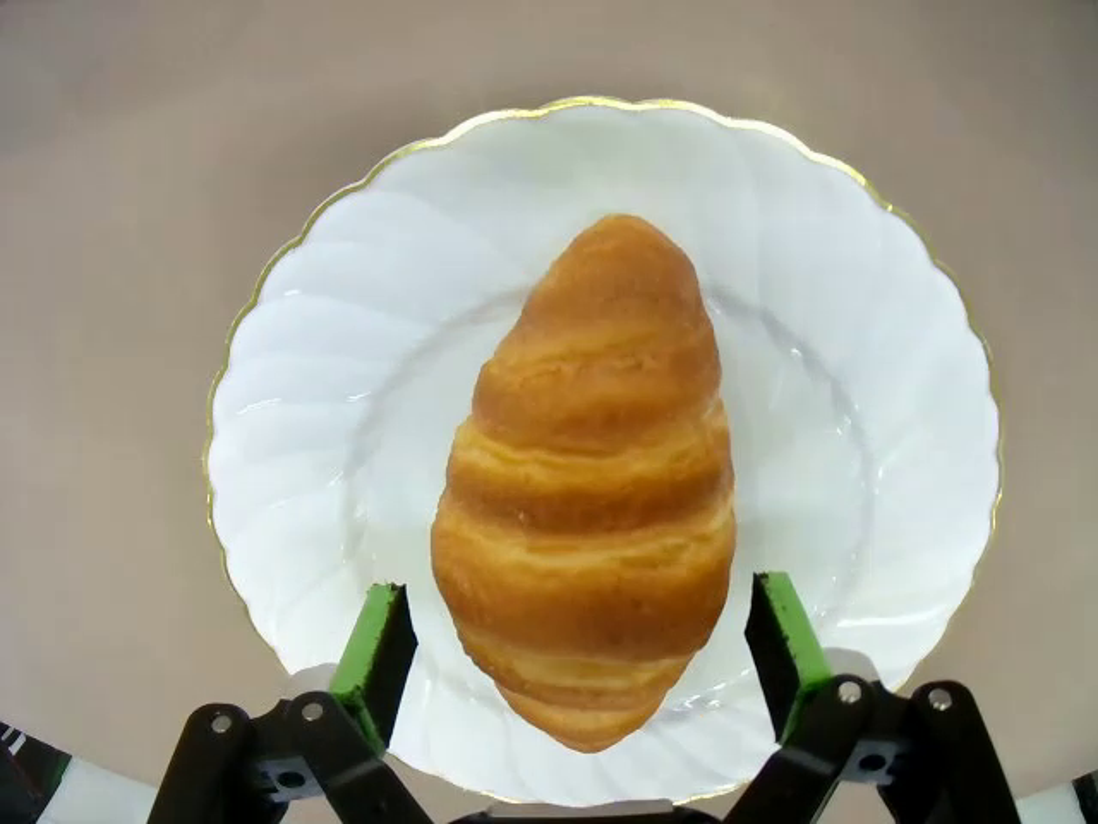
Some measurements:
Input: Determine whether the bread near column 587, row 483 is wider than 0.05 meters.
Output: yes
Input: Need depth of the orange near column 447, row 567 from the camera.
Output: The camera can't see the orange from here.
